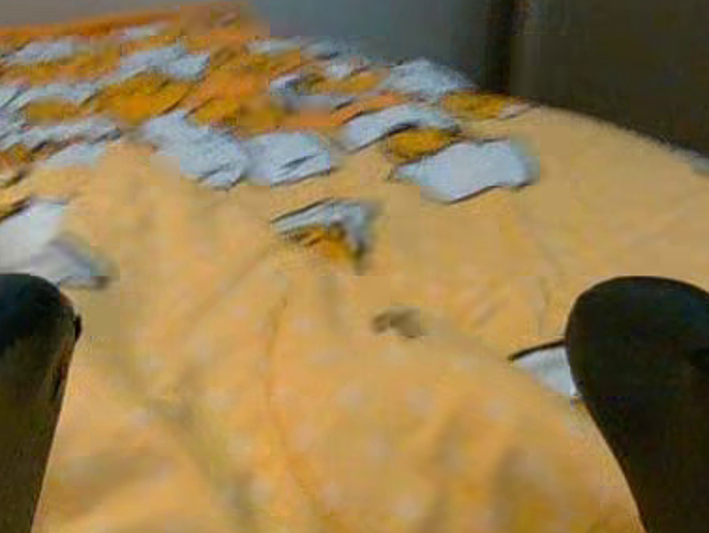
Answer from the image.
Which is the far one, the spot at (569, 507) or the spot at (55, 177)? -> The spot at (55, 177)
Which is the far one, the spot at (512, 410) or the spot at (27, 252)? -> The spot at (27, 252)
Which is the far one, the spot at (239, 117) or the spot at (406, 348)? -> The spot at (239, 117)
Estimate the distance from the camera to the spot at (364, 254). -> 21.2 inches
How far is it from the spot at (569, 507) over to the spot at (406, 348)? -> 3.7 inches
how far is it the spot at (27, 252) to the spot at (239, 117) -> 14.8 inches
